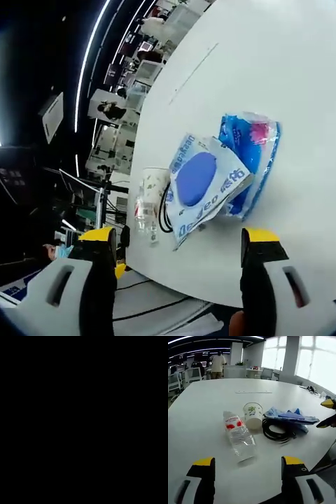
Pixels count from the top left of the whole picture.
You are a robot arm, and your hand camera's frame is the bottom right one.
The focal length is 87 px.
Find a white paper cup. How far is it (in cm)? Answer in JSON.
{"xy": [252, 415], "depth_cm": 26.8}
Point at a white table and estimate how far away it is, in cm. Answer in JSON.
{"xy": [204, 403], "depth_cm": 41.4}
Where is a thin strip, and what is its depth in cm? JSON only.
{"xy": [252, 391], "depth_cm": 62.5}
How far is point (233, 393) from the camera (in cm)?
55.6
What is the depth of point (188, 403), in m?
0.41
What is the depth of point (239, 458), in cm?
20.3
